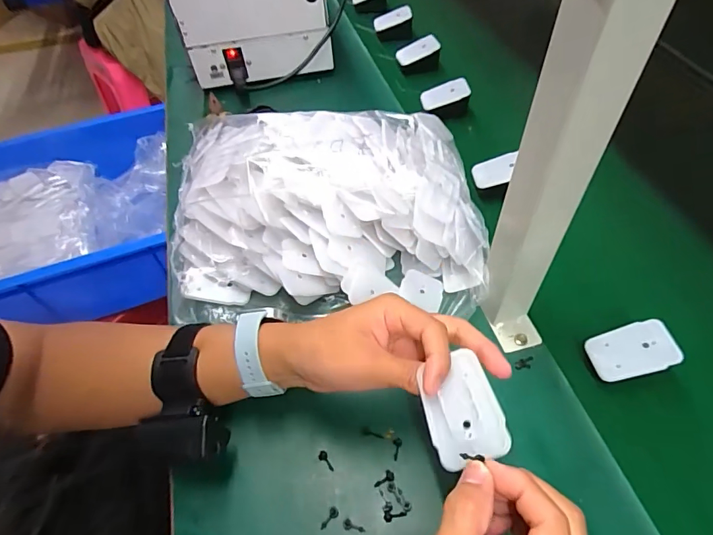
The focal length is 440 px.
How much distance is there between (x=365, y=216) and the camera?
0.439m

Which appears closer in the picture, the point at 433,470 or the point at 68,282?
the point at 433,470

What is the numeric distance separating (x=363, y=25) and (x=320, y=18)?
28.1 cm

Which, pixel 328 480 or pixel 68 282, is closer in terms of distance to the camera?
pixel 328 480

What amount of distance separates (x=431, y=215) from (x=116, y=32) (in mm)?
1317

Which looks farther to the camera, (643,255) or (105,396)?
(643,255)

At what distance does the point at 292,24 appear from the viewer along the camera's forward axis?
66.3 cm

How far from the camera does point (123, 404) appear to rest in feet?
1.218

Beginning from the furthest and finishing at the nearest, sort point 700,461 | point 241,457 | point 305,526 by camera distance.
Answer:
point 700,461, point 241,457, point 305,526

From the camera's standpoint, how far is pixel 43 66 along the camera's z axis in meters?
1.447

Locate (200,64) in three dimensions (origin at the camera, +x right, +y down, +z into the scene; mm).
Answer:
(-235, -308, 685)

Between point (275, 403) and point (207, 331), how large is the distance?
0.290 ft

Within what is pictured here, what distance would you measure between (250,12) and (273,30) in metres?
0.038

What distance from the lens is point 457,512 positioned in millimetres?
221

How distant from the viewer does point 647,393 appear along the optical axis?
0.576 meters

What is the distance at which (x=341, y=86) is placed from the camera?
73.3 centimetres

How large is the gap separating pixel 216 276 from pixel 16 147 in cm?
78.7

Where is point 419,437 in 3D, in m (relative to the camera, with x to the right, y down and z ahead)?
(0.052, 0.141, 0.366)

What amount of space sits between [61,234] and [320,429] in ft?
2.154

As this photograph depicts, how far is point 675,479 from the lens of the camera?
0.514 metres

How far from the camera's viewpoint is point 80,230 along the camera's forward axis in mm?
790

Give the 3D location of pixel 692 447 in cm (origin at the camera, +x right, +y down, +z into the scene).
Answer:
(40.8, 21.8, 51.9)

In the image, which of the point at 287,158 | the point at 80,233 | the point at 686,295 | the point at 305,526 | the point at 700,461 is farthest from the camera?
the point at 80,233
